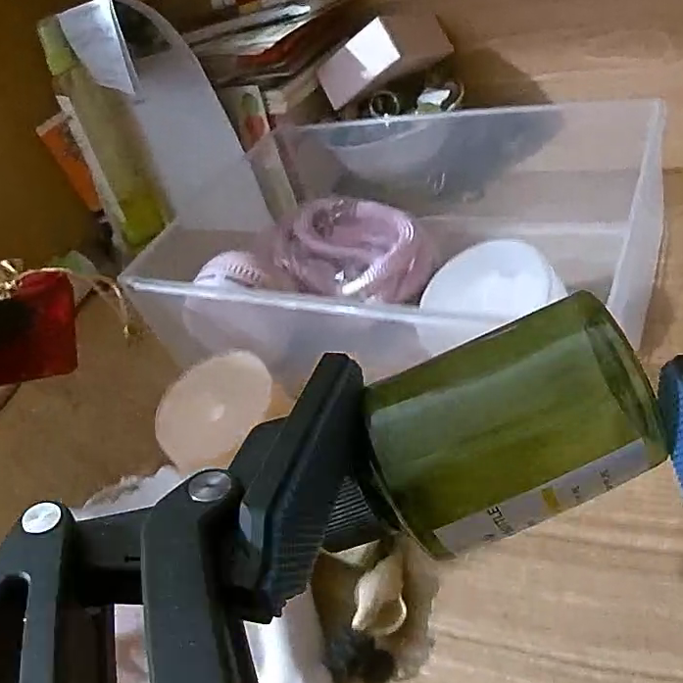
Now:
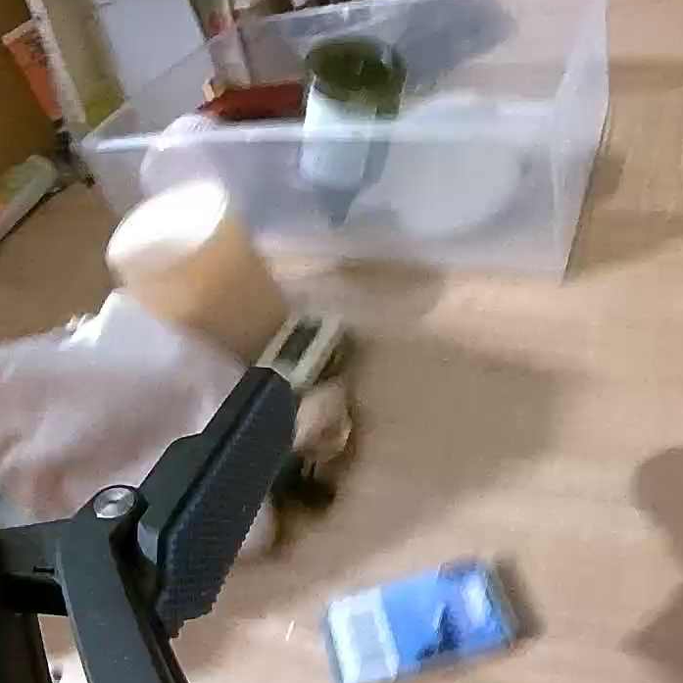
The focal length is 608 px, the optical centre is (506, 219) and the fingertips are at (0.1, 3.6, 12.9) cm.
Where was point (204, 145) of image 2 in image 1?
[244, 303]
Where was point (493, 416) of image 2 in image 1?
[544, 594]
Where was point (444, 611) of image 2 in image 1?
out of view
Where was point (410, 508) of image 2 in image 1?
out of view
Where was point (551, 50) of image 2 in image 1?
[603, 161]
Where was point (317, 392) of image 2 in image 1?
[374, 572]
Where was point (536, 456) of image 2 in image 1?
[585, 635]
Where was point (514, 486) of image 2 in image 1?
[563, 664]
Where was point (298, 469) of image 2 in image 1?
[360, 643]
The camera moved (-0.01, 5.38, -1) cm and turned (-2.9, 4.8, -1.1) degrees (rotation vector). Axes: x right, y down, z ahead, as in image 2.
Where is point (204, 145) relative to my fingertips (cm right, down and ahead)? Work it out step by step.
Match in image 1: (244, 303)
Lens distortion: too large to triangulate
Depth by eye ~ 24.0 cm
Right of the camera ~ -13.2 cm
Down from the camera ~ -3.2 cm
Offset = (right, down, depth) - fingertips = (-13.2, -3.2, 24.0) - (0.1, 3.6, 12.9) = (-13.3, -6.8, 11.1) cm
Between the fingers? no
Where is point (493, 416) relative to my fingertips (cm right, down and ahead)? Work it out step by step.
Match in image 1: (544, 594)
Lens distortion: too large to triangulate
Depth by eye ~ 19.4 cm
Right of the camera ~ -0.4 cm
Down from the camera ~ 6.5 cm
Offset = (right, down, depth) - fingertips = (-0.4, 6.5, 19.4) - (0.1, 3.6, 12.9) = (-0.5, 2.9, 6.5) cm
Between the fingers? no
